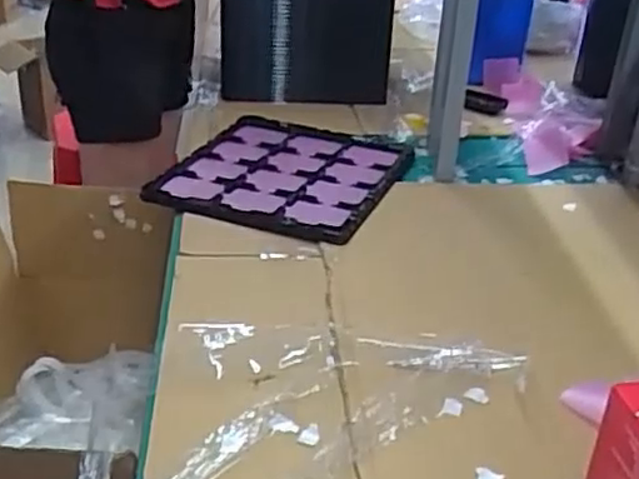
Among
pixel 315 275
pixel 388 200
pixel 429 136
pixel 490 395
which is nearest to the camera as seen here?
pixel 490 395

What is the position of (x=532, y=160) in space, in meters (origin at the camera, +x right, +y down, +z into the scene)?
(0.356, -0.132, 1.320)

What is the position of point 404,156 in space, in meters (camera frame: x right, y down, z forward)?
(0.141, -0.137, 1.308)

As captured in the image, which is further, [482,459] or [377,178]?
[377,178]

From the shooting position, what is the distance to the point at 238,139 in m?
1.37

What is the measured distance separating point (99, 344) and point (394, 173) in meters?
0.64

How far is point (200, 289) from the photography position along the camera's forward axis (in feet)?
3.31

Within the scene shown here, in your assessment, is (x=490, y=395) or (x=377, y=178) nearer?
(x=490, y=395)

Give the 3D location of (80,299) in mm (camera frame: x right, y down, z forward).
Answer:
(-440, 111, 1450)

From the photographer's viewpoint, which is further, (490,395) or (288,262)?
(288,262)

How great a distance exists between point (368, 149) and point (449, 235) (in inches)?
11.18

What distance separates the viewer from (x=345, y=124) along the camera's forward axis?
57.80 inches

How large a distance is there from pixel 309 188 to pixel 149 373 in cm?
46.0

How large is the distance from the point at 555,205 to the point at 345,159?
34.3 centimetres

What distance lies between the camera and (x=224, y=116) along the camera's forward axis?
1541 mm

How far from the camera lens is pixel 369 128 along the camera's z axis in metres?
1.44

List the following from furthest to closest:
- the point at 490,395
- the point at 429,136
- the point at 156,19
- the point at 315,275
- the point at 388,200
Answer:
the point at 156,19
the point at 429,136
the point at 388,200
the point at 315,275
the point at 490,395

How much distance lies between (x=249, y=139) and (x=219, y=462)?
0.75 m

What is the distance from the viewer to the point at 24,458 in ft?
2.80

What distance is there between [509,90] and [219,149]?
2.016ft

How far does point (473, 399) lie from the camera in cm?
82.0

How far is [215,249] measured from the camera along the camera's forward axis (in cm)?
107.0

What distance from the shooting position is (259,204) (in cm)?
116.4
